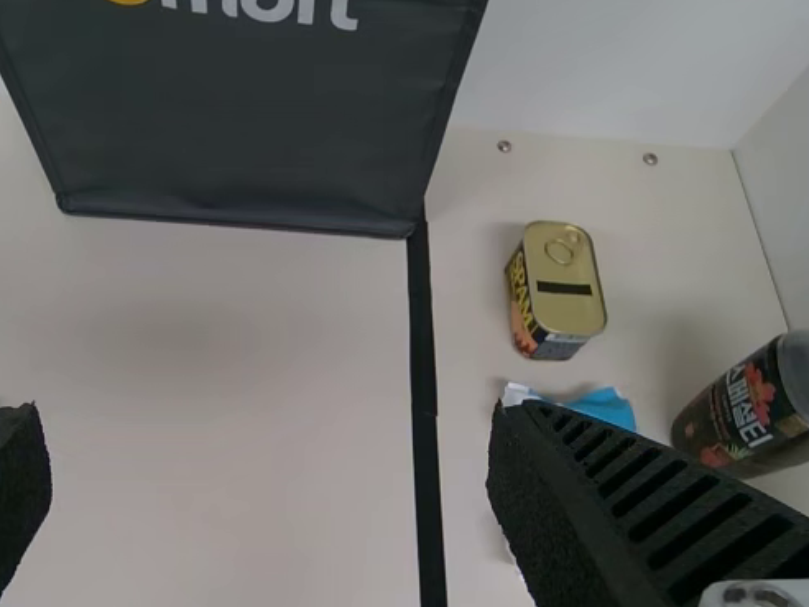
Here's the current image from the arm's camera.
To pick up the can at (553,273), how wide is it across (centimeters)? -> 6.4 cm.
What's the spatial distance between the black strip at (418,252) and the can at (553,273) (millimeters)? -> 110 mm.
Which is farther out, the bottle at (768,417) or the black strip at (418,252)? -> The black strip.
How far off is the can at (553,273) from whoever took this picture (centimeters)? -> 48.2 cm.
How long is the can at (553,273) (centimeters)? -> 11.1 cm.
